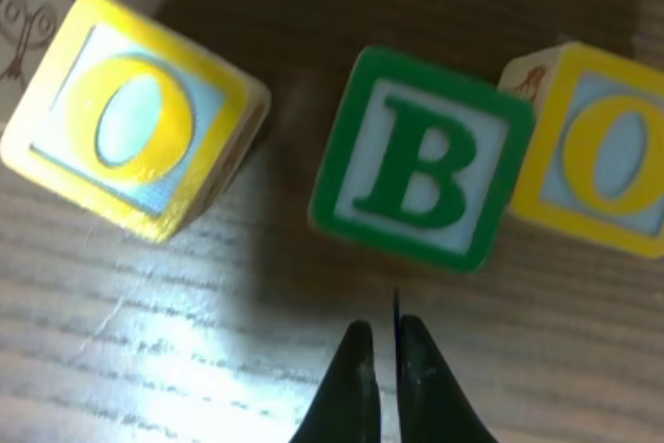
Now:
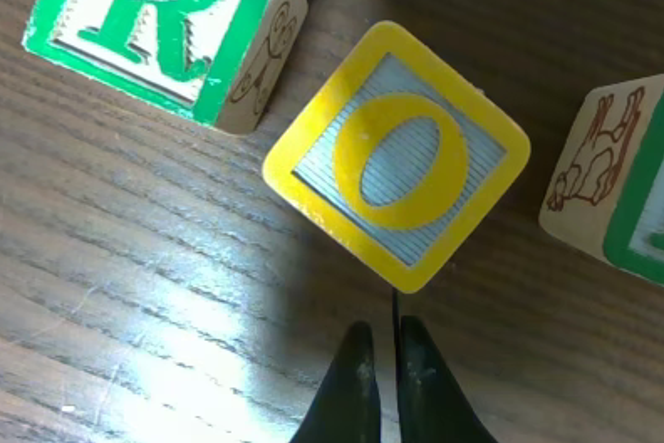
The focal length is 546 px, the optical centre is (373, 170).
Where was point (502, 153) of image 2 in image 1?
[223, 97]
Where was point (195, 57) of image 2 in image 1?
out of view
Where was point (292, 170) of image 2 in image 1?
[30, 146]
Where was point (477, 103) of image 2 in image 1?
[188, 54]
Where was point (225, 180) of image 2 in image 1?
hidden
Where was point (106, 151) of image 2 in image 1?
out of view
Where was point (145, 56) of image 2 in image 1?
out of view
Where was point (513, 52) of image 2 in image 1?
[280, 5]
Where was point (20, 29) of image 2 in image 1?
out of view
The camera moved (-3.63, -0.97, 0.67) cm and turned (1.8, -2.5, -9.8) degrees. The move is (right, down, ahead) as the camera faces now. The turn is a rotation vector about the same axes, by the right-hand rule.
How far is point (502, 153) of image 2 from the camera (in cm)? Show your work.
Same point in image 1: (223, 97)
Lens distortion: small
Corrected for the turn = (223, 97) rotated by (-1.8, 2.5, 9.8) degrees = (262, 93)
Disparity in x = 262 - 502 = -240 px
Pixels from centre = 262 - 373 = -111 px
Depth = (focal length * move right - pixels from centre * move ahead) / disparity = (546 * (-3.63) - (-111) * 0.67) / (-240) = (-1981.98 - (-74.37)) / (-240) = -1907.61 / (-240) = 7.9 cm
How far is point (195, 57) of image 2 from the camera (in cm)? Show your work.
Same point in image 1: out of view, so can't triangulate
Estimated depth ~ 7.8 cm
